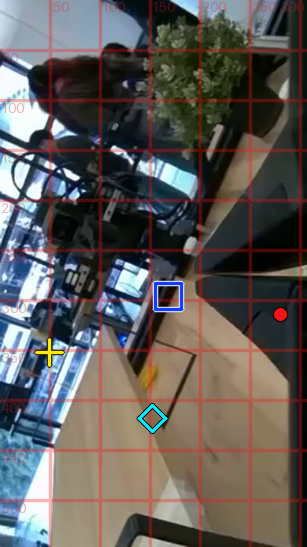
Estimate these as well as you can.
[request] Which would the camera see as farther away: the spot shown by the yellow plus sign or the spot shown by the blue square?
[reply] spot shown by the yellow plus sign
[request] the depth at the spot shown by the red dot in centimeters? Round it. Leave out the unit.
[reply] 6
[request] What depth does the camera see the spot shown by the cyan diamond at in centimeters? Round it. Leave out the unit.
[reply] 27
